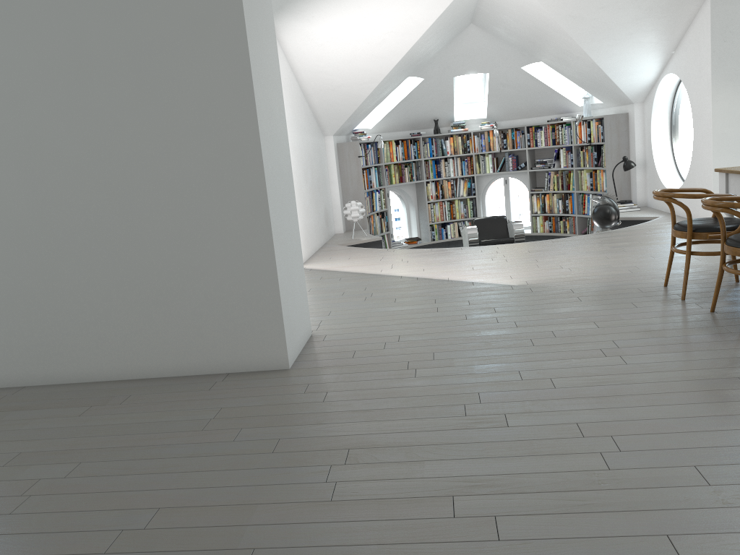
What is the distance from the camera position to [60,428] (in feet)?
10.5

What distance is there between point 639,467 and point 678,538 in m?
0.42

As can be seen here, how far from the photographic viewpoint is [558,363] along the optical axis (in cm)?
338

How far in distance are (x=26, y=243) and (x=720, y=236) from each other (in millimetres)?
4318

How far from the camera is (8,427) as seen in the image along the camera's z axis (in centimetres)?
329

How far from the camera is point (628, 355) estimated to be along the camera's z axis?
3.39 meters

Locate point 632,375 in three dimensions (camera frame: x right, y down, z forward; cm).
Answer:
(128, 57, 313)

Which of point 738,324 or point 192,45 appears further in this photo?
point 738,324

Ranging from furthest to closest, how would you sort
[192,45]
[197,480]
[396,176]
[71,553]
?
[396,176], [192,45], [197,480], [71,553]

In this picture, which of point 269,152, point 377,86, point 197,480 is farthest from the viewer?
point 377,86

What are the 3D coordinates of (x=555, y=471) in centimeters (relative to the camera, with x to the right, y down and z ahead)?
(67, 77, 232)

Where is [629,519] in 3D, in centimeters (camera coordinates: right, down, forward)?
(81, 81, 199)

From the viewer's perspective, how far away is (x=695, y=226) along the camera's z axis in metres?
4.29

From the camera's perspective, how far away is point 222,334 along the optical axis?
375cm

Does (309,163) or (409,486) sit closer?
(409,486)

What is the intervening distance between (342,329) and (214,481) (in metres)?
2.03

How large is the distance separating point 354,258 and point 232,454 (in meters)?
4.76

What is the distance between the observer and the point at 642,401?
2.82m

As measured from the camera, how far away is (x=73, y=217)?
3.71 meters

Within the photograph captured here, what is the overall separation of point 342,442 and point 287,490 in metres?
0.40

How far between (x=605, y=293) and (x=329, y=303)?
215 centimetres

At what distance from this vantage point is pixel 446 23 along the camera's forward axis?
25.1ft

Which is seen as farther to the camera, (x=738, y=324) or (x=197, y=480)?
(x=738, y=324)
